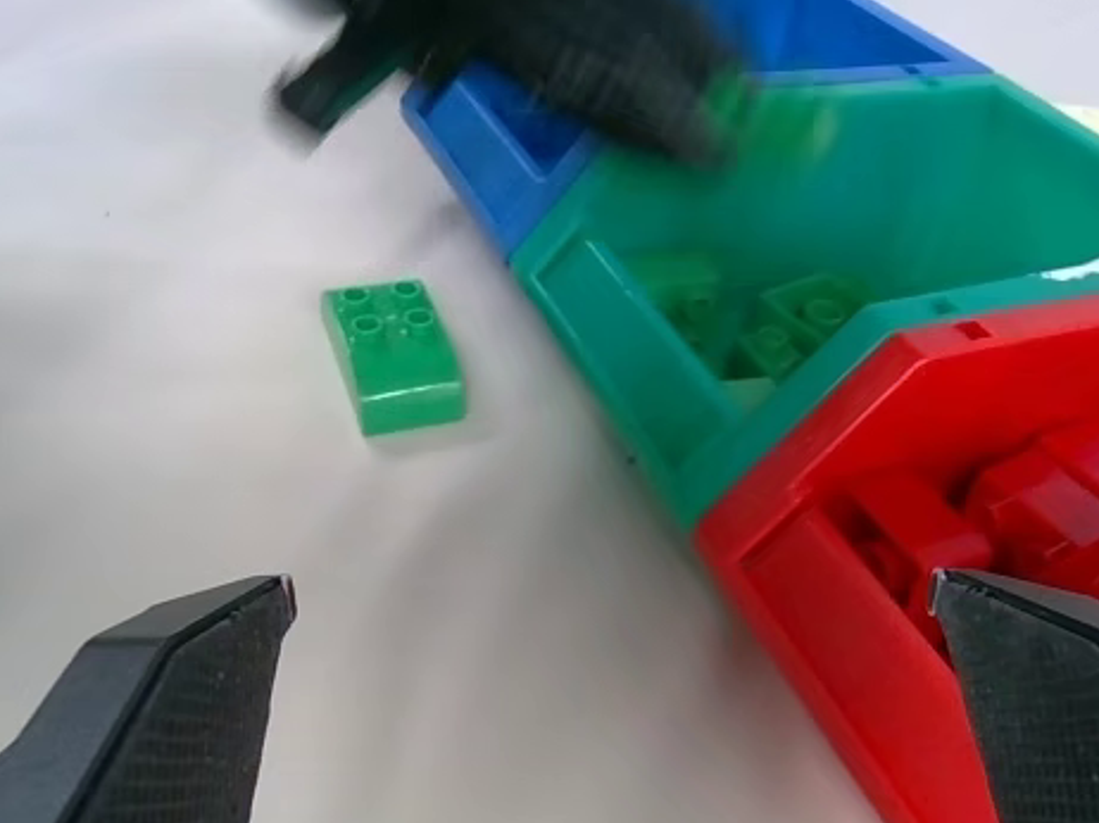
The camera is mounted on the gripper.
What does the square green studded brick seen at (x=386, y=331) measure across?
3.3 cm
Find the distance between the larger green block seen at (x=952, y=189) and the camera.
32.6 cm
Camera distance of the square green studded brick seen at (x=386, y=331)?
29.0 cm
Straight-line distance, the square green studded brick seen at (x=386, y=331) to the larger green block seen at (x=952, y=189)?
20.1 cm
